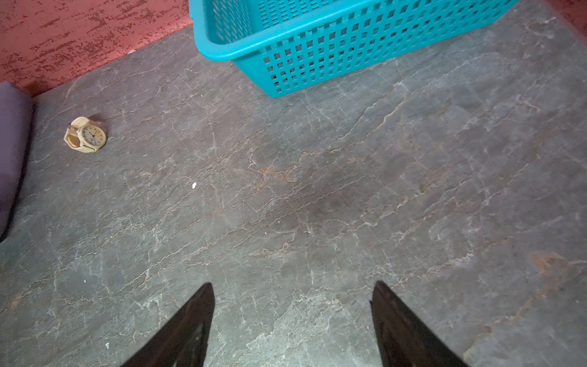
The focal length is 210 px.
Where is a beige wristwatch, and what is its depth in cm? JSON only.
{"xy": [84, 138], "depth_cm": 29.2}
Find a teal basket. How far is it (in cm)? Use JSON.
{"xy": [294, 43], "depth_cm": 18.5}
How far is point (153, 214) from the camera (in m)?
0.26
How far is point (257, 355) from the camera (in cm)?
19.1
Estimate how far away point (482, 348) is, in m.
0.16
